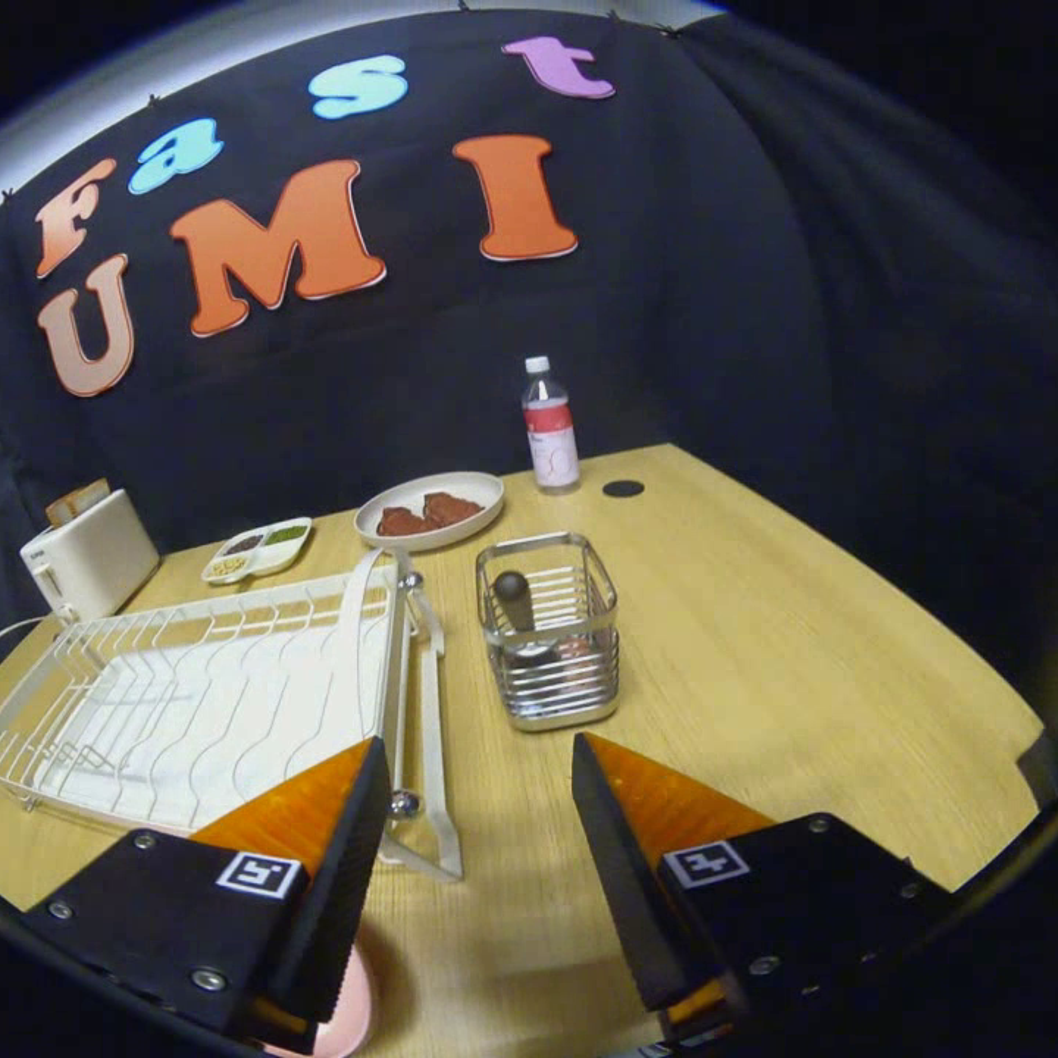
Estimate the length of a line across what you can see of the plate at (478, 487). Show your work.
True size: about 20.0 cm
Edges: (355, 527), (503, 497)
Size in the image = sqrt((503 - 355)^2 + (527 - 497)^2) = 151 px
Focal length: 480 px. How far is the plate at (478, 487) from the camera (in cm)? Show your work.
Depth = focal length * true size / size in the image = 480 * 20.0 / 151 = 63.6 cm
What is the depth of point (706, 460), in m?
0.776
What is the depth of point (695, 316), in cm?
64.3
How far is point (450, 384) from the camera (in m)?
0.715
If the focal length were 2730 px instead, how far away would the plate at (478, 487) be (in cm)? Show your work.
Depth = focal length * true size / size in the image = 2730 * 20.0 / 151 = 361.6 cm
